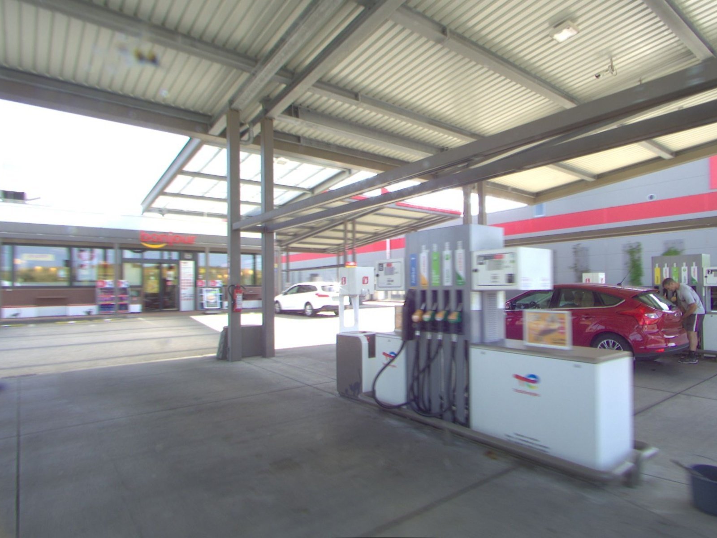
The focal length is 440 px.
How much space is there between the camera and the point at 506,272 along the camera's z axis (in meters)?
3.81

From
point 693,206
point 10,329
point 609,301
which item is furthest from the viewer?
point 693,206

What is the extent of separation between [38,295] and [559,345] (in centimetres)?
2095

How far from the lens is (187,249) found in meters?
22.2

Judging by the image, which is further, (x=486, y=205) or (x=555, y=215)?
(x=555, y=215)

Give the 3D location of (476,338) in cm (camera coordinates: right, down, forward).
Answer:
(111, 63, 408)

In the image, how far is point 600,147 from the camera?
145 inches

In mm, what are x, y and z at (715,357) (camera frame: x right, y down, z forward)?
(6848, 1615, 8000)

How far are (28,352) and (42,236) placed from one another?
9237mm

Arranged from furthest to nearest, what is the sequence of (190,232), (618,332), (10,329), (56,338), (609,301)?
1. (190,232)
2. (10,329)
3. (56,338)
4. (609,301)
5. (618,332)

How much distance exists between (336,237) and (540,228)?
55.3 feet

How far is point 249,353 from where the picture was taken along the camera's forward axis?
910cm

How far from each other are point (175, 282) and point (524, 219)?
82.1 feet

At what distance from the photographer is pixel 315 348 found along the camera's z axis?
33.8ft

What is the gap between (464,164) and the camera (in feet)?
13.6

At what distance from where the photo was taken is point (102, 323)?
16.8 metres

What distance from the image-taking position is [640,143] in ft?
11.5

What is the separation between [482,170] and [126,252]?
20129 millimetres

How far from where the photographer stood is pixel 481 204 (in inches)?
522

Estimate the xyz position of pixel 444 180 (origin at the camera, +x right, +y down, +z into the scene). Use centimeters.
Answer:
(100, -98, 506)

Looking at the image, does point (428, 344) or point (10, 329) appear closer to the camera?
point (428, 344)

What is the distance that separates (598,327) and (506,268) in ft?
15.2
